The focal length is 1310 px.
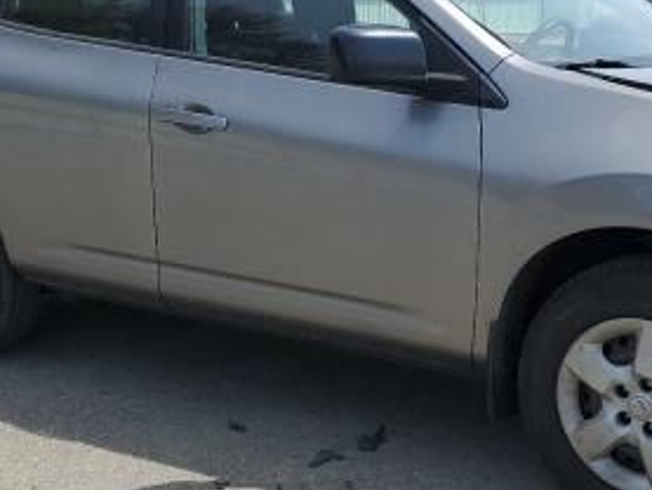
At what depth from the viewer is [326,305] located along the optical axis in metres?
4.27

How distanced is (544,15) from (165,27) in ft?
4.36

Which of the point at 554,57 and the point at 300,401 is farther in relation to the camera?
the point at 300,401

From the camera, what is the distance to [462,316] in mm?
3959

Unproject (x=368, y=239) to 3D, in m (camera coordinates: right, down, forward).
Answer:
(0.13, -0.02, 4.10)

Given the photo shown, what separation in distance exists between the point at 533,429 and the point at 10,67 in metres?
2.46

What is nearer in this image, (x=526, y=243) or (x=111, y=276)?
(x=526, y=243)

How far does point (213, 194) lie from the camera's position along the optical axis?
4.46 metres

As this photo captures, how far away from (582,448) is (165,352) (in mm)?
2286

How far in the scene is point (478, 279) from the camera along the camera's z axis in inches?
153

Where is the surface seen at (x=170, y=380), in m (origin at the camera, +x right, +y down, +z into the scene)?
(-0.60, 0.53, 5.21)

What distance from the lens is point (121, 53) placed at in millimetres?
4751

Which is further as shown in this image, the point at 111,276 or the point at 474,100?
the point at 111,276

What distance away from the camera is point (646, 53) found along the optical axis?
14.3 feet

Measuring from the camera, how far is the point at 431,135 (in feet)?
13.0

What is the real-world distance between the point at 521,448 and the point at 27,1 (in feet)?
8.35

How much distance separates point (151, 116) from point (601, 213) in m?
1.70

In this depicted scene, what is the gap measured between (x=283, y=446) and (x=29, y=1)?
201 cm

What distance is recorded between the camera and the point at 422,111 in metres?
3.99

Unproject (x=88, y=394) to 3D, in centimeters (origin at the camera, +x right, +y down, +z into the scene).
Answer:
(-89, 56, 507)

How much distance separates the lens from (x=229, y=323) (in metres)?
4.63
